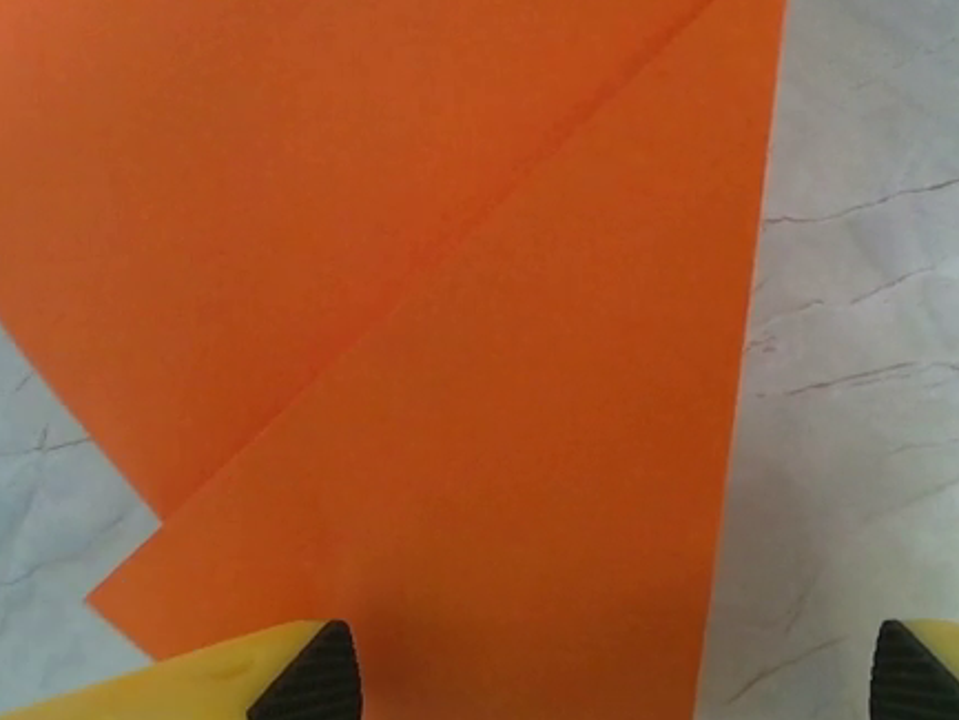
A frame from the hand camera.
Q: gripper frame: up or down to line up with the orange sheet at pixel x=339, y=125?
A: up
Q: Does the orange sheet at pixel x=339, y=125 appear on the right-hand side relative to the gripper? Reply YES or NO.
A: NO.
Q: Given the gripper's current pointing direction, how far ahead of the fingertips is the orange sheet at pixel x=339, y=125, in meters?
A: 0.061
